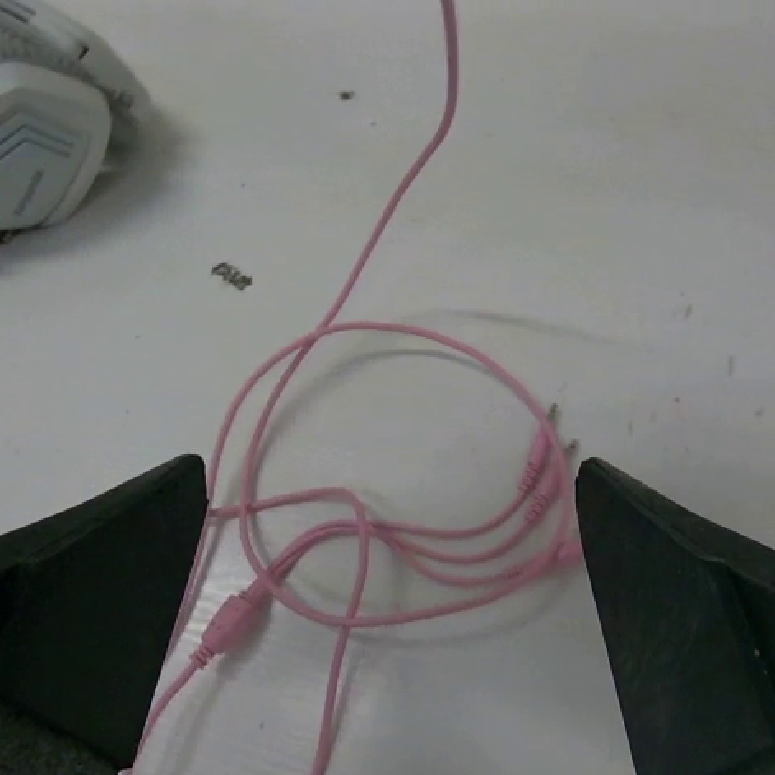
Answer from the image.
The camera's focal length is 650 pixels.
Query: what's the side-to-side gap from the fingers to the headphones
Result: left by 21.3 centimetres
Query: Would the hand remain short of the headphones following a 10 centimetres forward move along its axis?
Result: yes
